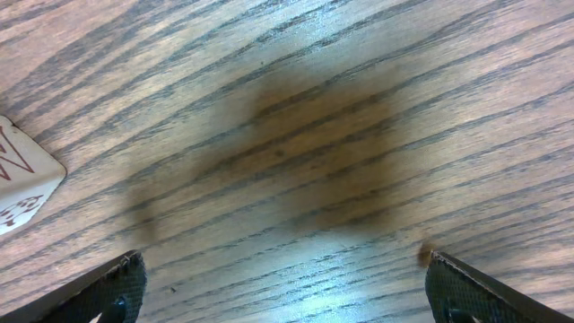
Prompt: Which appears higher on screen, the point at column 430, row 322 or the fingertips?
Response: The fingertips.

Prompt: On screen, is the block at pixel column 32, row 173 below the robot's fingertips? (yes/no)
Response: No.

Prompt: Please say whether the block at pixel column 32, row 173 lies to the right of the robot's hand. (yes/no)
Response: No.

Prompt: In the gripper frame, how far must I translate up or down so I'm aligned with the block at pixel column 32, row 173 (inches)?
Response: 1.1 in up.

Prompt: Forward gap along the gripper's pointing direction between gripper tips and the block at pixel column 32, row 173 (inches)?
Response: About 0.4 in.

